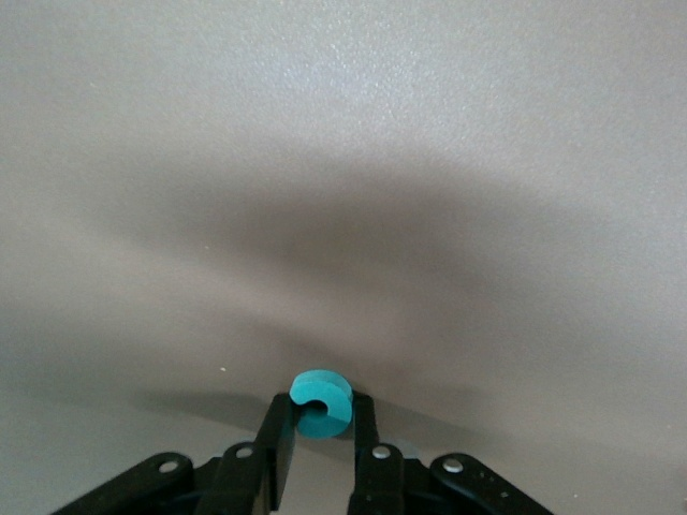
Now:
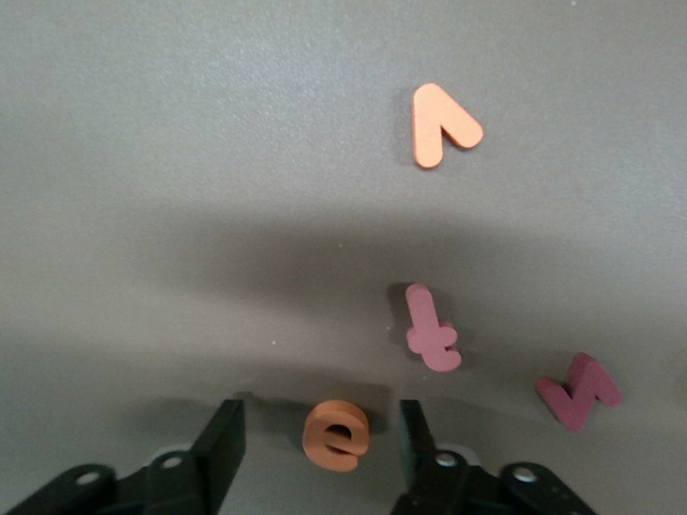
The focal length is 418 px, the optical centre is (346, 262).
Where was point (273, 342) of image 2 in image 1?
[575, 496]
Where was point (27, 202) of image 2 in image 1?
[389, 351]
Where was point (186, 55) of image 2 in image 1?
[587, 245]
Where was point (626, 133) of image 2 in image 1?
out of view
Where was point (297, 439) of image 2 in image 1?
out of view
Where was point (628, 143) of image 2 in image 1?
out of view
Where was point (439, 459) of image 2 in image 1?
on the gripper
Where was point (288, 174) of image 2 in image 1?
[644, 360]
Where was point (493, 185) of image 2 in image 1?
out of view
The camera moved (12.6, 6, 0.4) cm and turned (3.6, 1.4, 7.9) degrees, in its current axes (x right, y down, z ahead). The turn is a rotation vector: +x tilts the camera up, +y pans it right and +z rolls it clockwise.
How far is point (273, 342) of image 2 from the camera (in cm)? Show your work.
Same point in image 1: (575, 496)
Lens distortion: small
Without the rotation = (575, 496) rotated by (-3.6, -1.4, -7.9) degrees = (602, 494)
Parallax in x = 602 - 273 = 329 px
Pixels from centre = 602 - 346 = 256 px
Depth = (focal length · move right - pixels from centre · move ahead) / parallax = (418 · 12.6 - 256 · 0.4) / 329 = (5266.8 - 102.4) / 329 = 5164.4 / 329 = 15.7 cm
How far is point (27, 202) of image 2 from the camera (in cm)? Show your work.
Same point in image 1: (389, 351)
Lens distortion: small
Without the rotation = (389, 351) rotated by (-3.6, -1.4, -7.9) degrees = (393, 372)
Parallax in x = 393 - 27 = 366 px
Pixels from centre = 393 - 346 = 47 px
Depth = (focal length · move right - pixels from centre · move ahead) / parallax = (418 · 12.6 - 47 · 0.4) / 366 = (5266.8 - 18.8) / 366 = 5248 / 366 = 14.3 cm
